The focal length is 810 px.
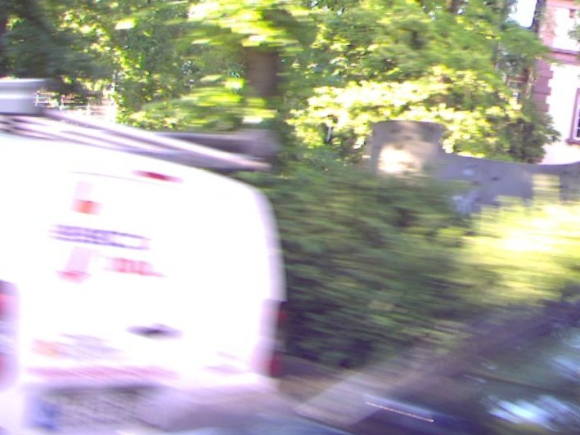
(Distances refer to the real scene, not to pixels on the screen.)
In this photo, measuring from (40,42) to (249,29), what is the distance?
501cm

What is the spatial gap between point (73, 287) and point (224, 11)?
4957 mm

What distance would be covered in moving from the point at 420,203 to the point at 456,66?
47.4 ft

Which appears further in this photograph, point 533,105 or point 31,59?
point 533,105

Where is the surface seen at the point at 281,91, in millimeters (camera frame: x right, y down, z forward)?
(-51, -1272, 8776)

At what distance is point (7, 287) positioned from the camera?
11.5ft

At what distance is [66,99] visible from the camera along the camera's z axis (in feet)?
41.8

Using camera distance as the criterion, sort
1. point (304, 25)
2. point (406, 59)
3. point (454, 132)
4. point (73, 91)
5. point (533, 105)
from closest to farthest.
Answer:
point (304, 25) → point (73, 91) → point (406, 59) → point (454, 132) → point (533, 105)

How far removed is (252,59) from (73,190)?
16.9 feet

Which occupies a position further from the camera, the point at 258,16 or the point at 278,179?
the point at 258,16

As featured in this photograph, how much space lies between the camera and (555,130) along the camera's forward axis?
37.3 meters

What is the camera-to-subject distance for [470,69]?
21.2m

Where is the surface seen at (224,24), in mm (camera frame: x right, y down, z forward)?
(-622, -1910, 8716)

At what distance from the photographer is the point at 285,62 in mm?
8596

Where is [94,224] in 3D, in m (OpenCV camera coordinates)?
(-0.82, 0.03, 3.81)

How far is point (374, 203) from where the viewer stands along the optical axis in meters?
7.67

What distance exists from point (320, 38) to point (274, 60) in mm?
757

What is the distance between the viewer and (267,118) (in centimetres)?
853

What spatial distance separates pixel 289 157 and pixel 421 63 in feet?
43.2

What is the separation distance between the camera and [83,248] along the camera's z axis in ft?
12.3

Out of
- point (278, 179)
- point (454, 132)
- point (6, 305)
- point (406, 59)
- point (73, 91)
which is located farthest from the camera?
point (454, 132)

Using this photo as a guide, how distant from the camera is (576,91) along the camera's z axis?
37147mm

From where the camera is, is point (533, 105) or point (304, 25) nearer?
point (304, 25)
